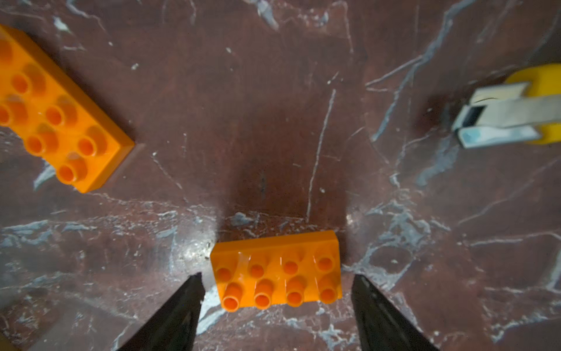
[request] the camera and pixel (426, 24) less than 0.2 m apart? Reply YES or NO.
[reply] YES
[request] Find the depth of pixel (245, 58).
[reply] 0.086 m
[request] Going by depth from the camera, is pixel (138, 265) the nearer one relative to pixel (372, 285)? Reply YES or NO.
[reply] NO
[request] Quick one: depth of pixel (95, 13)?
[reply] 0.084 m
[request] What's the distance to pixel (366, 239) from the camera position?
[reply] 0.103 m
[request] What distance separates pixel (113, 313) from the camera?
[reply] 0.122 m
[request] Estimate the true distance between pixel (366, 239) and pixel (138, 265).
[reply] 0.128 m
